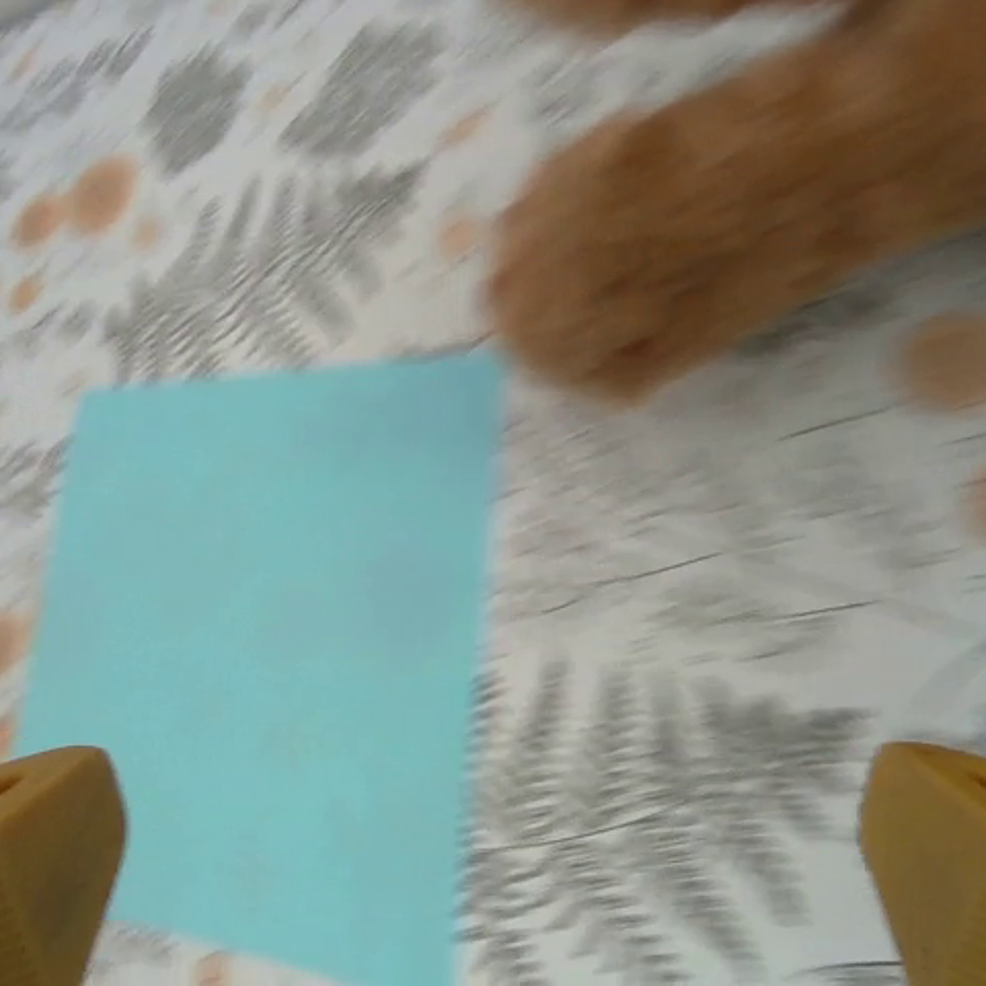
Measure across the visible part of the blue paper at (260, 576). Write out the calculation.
Physical size ~ 19.4 cm
Edges: (228, 947), (278, 376)
Size in the image = sqrt((278 - 228)**2 + (947 - 376)**2) = 573 px
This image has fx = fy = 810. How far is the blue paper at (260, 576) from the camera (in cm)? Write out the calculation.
Depth = focal length * physical size / size in the image = 810 * 19.4 / 573 = 27.4 cm
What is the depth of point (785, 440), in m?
0.223
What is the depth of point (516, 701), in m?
0.237
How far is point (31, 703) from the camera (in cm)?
31.5
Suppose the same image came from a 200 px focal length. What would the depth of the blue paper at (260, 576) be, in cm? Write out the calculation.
Depth = focal length * physical size / size in the image = 200 * 19.4 / 573 = 6.8 cm
